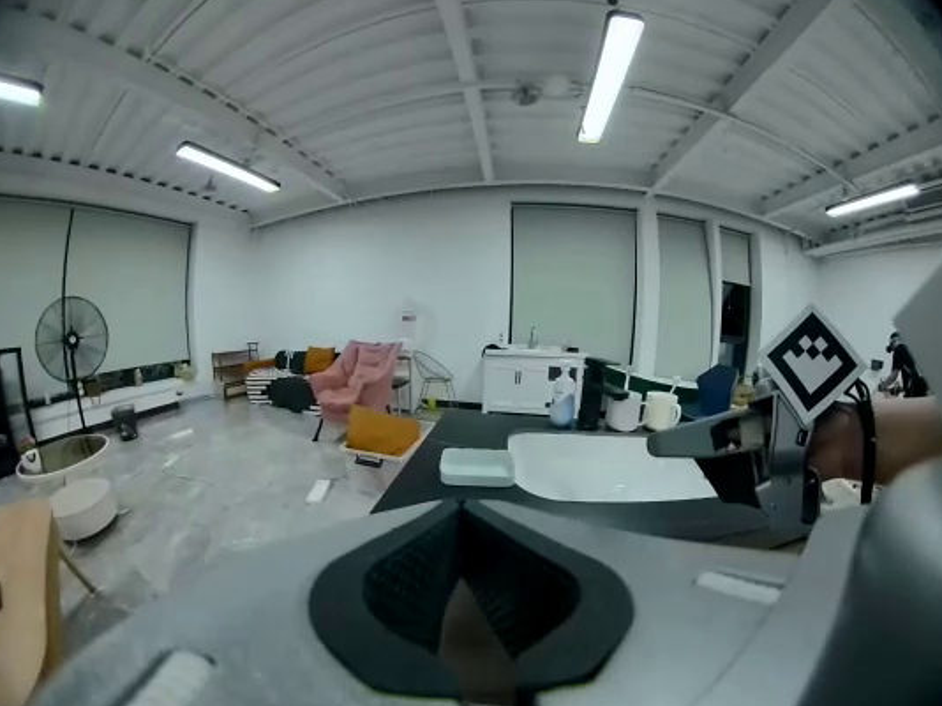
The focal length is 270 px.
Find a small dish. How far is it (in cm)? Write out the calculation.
Location: (475, 468)
Endpoints: (440, 468), (512, 468)
Apparent size = 512 - 440 = 72 px
True size ≈ 11.9 cm
Depth = focal length * true size / apparent size = 270 * 11.9 / 72 = 44.6 cm
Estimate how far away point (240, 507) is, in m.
1.203
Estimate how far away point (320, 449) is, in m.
2.053
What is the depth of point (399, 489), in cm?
38.6
